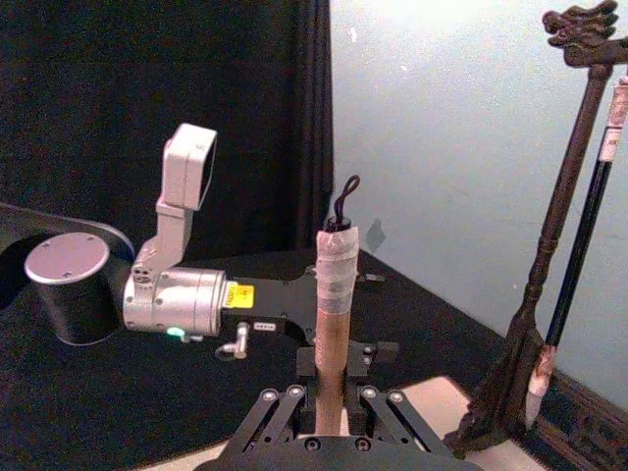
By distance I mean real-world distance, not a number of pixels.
As the crow flies, the point at <66, 122> to the point at <506, 68> is 765 mm.
The camera is separated from the point at <117, 266> by 310 mm.
The point at <433, 372> sits 471 mm from the camera.
The camera's distance to the point at <16, 82> comes out to 691 mm.
Measured from the camera, the point at <506, 68> is 498 mm away.
